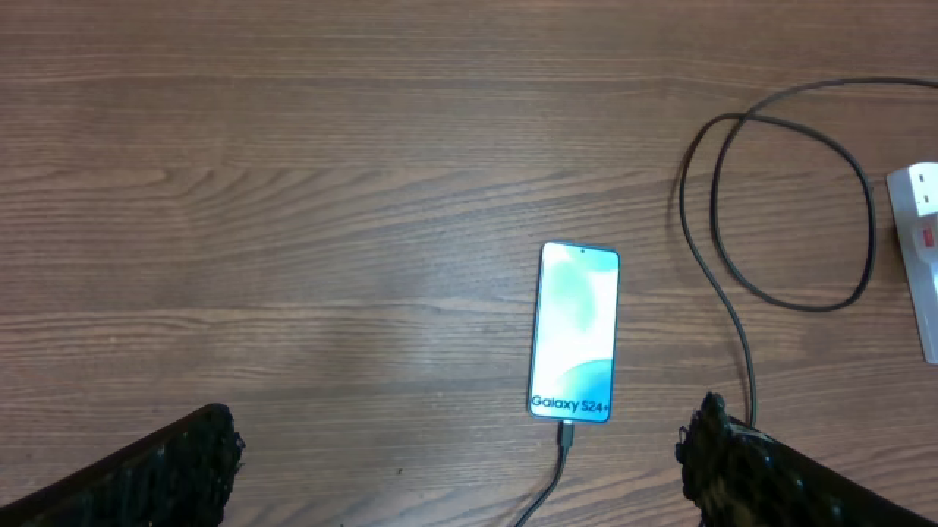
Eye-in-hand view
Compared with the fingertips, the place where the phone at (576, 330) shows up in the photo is higher.
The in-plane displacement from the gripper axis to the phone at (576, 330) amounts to 9.7 cm to the right and 17.3 cm down.
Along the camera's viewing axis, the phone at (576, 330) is 43.5 cm out.
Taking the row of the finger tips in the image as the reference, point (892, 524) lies below it.
